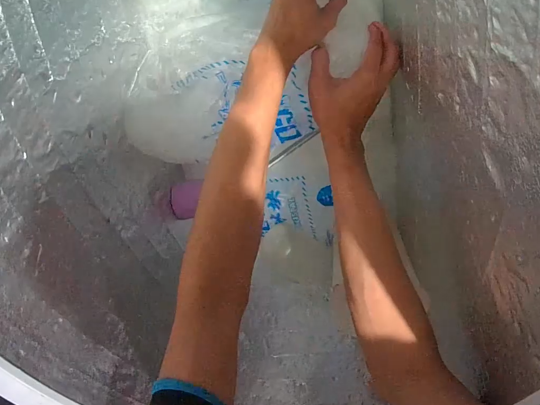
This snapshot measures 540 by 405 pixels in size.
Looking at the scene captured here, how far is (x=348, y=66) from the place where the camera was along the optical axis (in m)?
0.350

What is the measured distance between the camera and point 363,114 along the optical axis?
0.365 metres

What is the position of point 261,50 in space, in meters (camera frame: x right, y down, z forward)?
(-0.015, -0.165, 0.335)

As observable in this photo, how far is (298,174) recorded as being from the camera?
57.2 centimetres

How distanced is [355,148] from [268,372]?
1.395ft

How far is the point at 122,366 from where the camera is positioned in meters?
0.353

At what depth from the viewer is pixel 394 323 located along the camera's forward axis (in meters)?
0.293

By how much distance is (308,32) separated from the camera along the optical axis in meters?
0.330

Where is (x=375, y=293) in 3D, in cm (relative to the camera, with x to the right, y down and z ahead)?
(10.1, 9.4, 30.8)

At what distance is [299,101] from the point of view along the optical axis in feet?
1.288

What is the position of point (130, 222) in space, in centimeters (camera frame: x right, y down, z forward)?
(-20.6, 3.3, 44.7)

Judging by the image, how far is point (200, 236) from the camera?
0.312 meters

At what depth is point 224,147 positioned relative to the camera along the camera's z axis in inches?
12.47

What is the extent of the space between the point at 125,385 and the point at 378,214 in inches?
15.31
